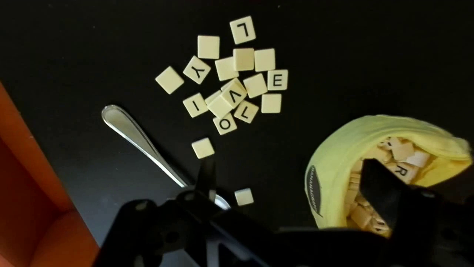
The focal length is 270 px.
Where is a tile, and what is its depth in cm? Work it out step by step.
Location: (168, 79)
Edge pixels: (162, 72), (176, 88)
Size in the image = √((176 − 162)² + (88 − 72)²) = 21 px
Physical size ≈ 1.9 cm
Depth = focal length × physical size / size in the image = 270 × 1.9 / 21 = 24.4 cm
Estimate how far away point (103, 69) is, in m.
0.241
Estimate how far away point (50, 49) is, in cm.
23.2
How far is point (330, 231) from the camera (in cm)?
9.6
